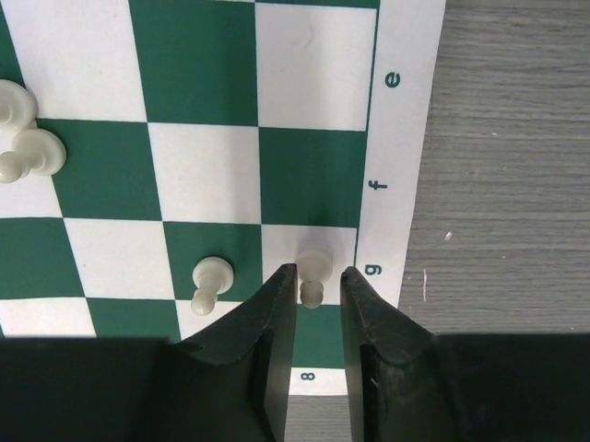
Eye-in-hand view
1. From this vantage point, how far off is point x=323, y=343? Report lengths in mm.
179
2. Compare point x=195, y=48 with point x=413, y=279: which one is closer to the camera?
point x=195, y=48
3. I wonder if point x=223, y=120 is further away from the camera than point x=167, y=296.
No
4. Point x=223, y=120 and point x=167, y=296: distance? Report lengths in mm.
79
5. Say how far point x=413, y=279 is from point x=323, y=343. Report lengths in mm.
51
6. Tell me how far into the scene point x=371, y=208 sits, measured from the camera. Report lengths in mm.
148
